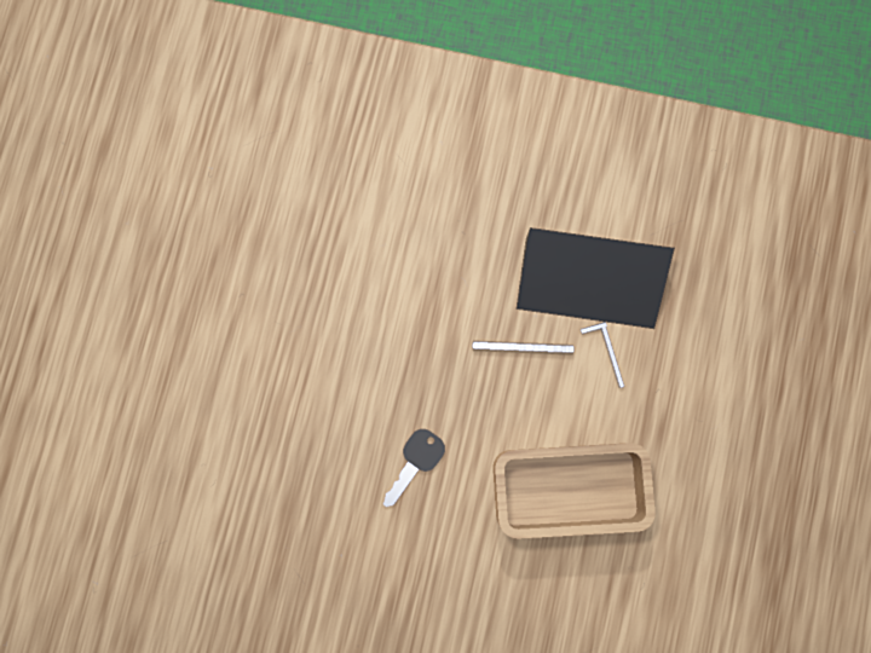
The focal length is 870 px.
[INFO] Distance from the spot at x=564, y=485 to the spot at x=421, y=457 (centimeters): 8.3
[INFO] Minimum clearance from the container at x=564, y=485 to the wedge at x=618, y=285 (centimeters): 6.9
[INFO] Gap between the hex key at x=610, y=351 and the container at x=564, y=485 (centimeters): 3.2
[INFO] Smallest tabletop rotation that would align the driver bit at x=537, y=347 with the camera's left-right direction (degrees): 3
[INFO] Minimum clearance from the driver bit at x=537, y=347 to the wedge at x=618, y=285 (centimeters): 1.7
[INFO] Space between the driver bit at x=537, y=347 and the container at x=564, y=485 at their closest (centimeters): 5.3
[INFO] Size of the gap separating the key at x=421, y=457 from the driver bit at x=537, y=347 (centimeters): 5.3
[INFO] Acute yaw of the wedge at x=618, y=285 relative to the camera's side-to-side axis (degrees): 9
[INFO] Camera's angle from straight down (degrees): 8
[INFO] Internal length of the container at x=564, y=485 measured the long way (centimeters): 7.5
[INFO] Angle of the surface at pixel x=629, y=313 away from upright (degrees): 57
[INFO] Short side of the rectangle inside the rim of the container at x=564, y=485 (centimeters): 3.8
